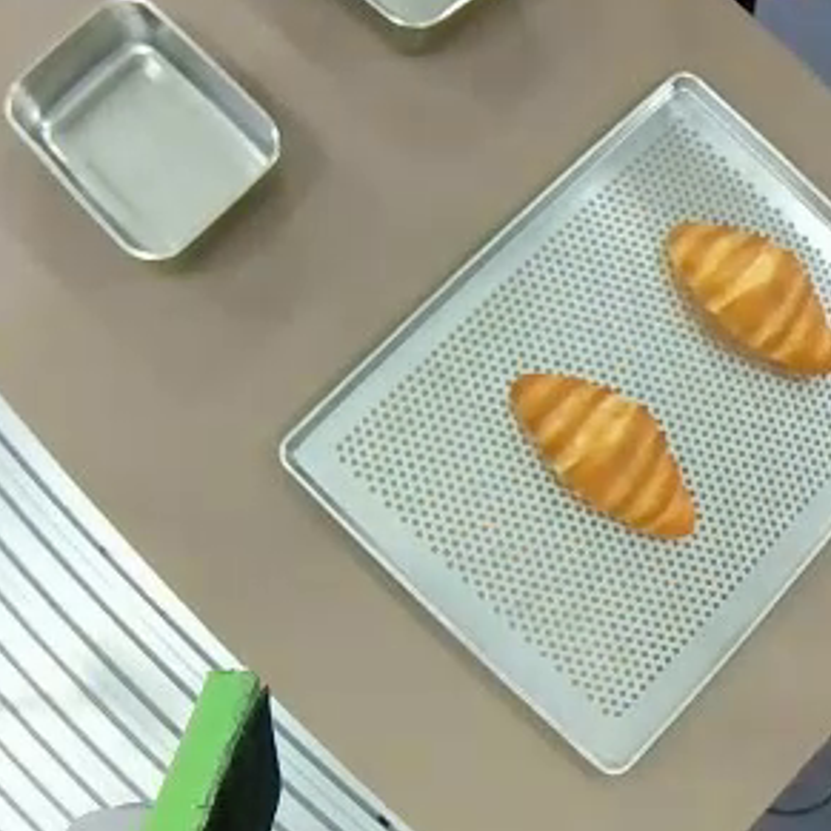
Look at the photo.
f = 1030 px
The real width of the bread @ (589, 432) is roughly 0.066 m.
